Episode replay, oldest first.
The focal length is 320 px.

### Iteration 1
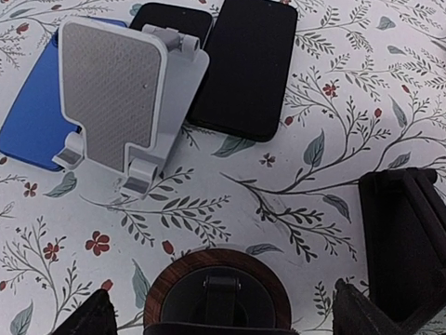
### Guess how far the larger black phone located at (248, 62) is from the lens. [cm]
25

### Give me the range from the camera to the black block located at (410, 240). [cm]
21

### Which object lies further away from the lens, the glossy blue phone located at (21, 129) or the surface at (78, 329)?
glossy blue phone located at (21, 129)


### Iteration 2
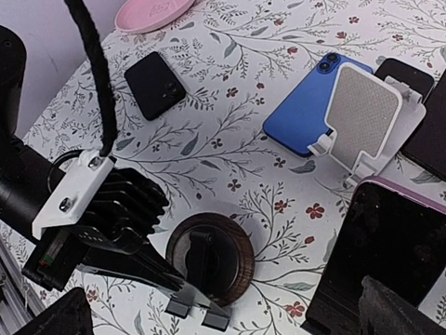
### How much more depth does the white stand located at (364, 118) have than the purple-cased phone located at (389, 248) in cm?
8

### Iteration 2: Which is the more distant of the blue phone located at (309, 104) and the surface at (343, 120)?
blue phone located at (309, 104)

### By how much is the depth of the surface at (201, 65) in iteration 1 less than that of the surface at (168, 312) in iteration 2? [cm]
6

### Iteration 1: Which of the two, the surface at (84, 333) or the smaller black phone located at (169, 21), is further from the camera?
smaller black phone located at (169, 21)

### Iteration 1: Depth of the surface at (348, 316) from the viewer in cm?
8

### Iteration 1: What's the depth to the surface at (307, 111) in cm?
24

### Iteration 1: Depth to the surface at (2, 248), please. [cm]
19

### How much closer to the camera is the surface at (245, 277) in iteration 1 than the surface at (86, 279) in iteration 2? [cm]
16

